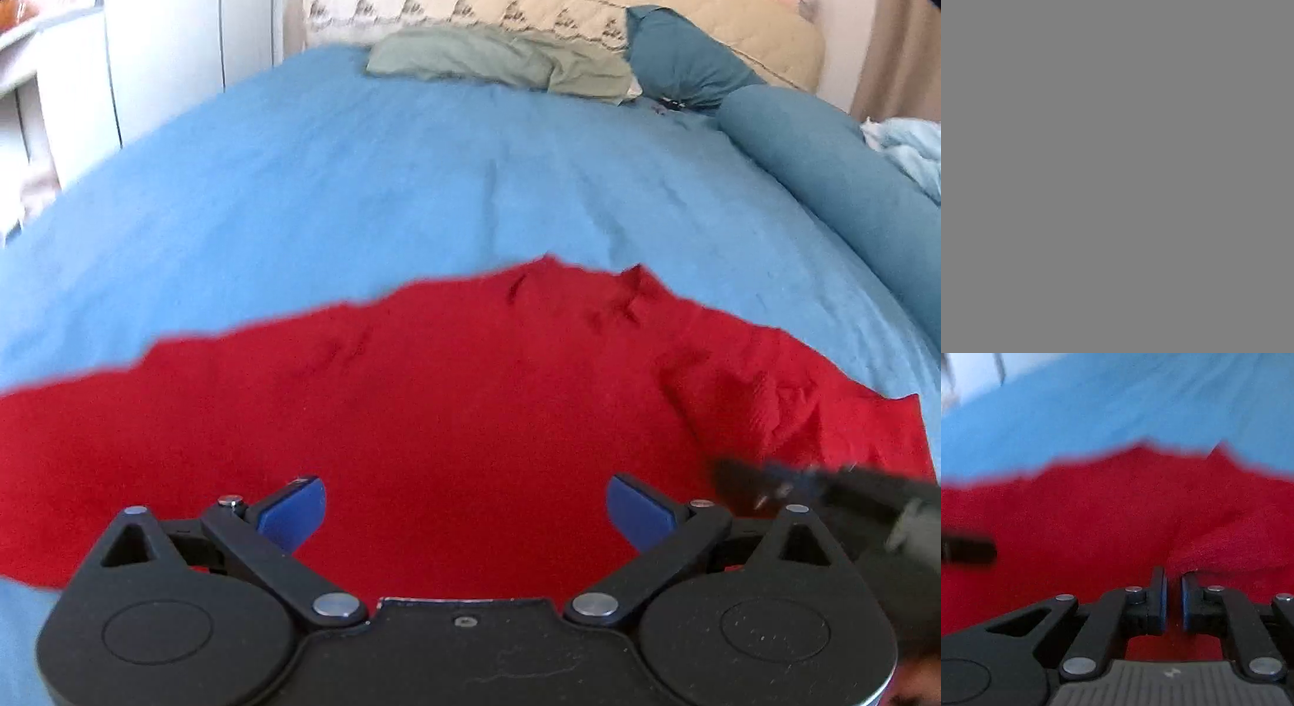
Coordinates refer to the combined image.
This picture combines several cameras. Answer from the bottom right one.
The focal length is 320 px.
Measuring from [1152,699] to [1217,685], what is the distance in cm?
1.3

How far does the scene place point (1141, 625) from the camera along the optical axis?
92 mm

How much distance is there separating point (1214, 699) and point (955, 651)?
0.057 metres

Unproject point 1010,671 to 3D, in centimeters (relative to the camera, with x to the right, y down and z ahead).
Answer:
(-2.3, 2.9, 5.9)

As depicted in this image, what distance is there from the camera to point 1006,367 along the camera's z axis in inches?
39.81

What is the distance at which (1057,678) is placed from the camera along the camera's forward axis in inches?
2.43

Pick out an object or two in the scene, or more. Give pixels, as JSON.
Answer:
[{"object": "red garment", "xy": [1231, 535]}]

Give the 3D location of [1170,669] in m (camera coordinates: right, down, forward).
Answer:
(0.010, 0.029, 0.060)

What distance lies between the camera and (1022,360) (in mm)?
1079

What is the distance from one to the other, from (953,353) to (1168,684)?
3.526ft

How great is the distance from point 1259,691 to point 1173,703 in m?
0.016

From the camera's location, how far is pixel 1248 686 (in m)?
0.052

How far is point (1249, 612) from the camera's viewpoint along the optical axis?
3.10 inches

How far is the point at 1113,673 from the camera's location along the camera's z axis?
0.198ft

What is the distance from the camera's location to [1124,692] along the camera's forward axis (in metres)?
0.055
